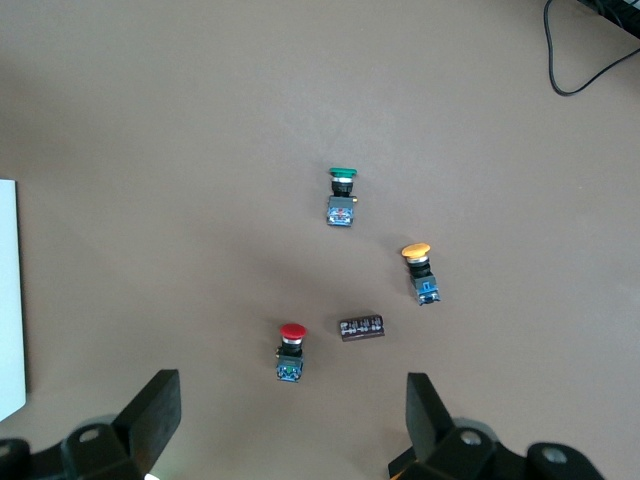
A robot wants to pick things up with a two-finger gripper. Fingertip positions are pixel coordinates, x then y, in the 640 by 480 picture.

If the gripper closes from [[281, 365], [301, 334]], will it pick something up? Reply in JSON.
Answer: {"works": false, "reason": "too_narrow"}

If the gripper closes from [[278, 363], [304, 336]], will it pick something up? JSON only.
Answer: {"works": false, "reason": "too_narrow"}

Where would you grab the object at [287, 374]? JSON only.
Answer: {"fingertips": [[272, 347], [310, 352]]}

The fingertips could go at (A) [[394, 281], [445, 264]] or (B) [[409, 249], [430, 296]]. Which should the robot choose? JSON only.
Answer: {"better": "A", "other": "too_narrow"}

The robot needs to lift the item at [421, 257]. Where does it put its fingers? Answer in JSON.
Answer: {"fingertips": [[402, 276], [436, 267]]}

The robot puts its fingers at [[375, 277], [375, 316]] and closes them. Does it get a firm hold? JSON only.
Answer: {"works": false, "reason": "finger_hits_object"}

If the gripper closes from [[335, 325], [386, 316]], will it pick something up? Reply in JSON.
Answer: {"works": true}

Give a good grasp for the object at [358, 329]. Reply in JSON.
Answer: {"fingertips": [[359, 310], [364, 341]]}

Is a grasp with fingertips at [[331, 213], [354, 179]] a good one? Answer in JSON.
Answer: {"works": false, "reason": "too_narrow"}

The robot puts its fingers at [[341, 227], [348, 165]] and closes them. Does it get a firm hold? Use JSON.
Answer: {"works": true}

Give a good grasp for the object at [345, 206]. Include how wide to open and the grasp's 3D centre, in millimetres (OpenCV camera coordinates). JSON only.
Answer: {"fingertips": [[322, 195], [363, 197]], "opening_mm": 57, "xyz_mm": [29, -63, 542]}

